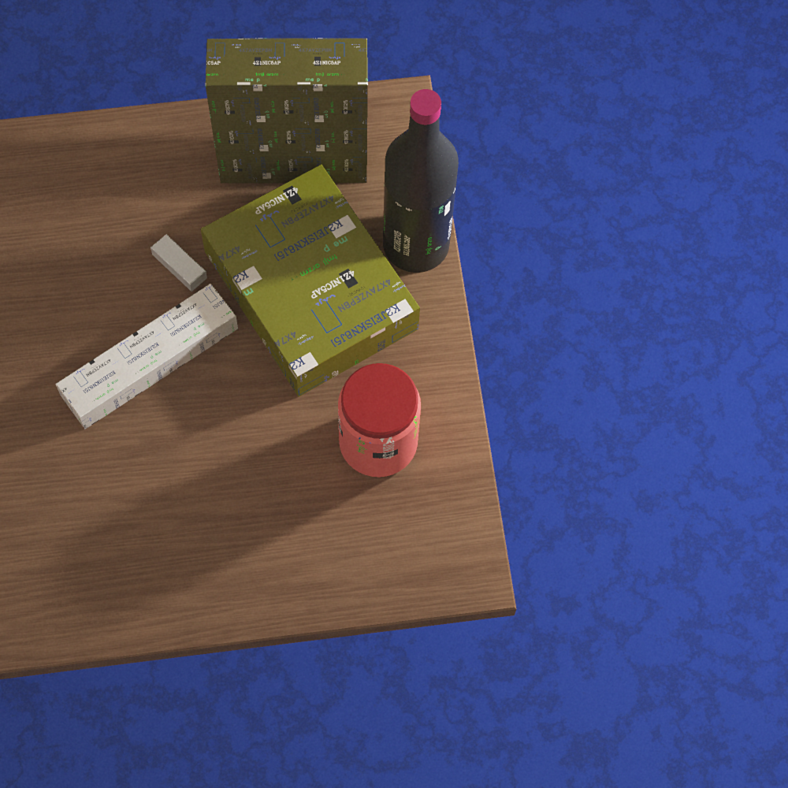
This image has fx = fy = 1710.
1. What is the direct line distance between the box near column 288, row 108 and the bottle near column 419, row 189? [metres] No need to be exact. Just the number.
0.2
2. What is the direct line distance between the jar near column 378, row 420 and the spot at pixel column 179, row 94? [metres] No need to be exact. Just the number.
1.4
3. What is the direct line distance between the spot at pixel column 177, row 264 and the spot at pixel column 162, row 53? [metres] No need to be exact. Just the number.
1.2
